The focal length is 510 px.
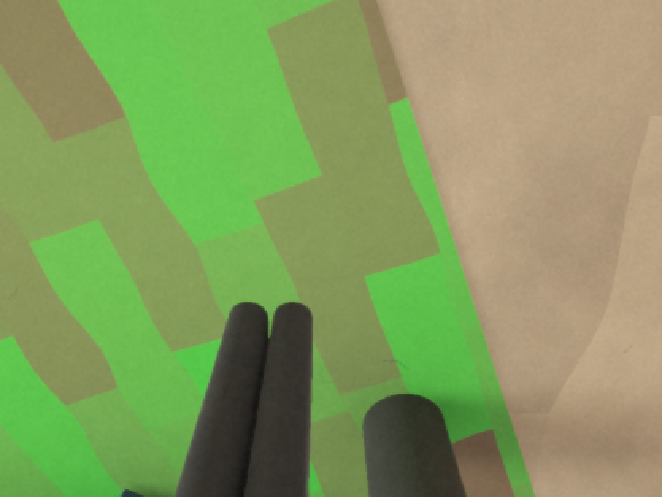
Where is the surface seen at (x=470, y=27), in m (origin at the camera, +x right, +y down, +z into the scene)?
(0.033, -0.053, 0.119)

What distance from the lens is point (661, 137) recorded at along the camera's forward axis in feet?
0.434

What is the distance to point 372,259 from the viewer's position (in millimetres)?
146

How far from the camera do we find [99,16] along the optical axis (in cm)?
11.6

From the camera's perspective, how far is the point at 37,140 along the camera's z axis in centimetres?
12.9

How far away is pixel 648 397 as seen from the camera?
171 mm

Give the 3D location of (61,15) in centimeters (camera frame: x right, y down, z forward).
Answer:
(-6.4, -5.5, 11.6)

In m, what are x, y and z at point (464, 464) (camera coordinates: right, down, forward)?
(0.045, 0.073, 0.182)

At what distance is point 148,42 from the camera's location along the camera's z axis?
11.9cm

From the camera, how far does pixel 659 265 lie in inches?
5.88

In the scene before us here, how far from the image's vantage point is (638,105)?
0.128 metres

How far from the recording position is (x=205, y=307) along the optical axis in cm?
15.2

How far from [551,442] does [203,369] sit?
4.63 inches
